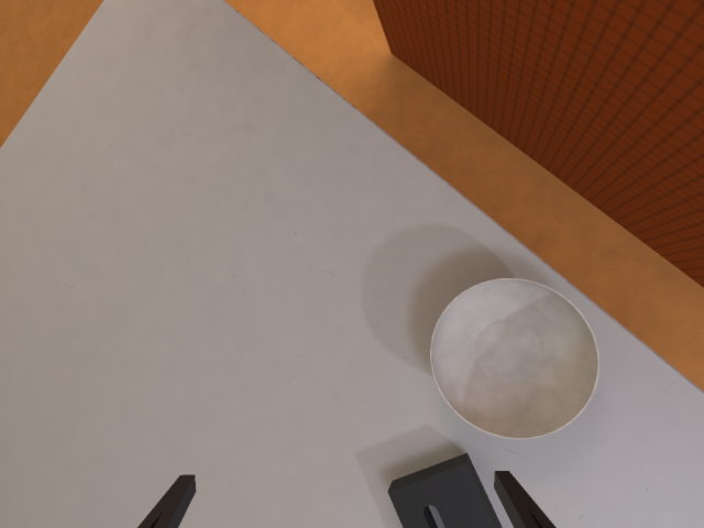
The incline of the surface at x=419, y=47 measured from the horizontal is 90°.
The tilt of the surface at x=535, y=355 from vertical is 88°.
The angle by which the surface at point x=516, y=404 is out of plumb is 52°.
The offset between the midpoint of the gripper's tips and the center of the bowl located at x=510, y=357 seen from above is 2.3 inches.
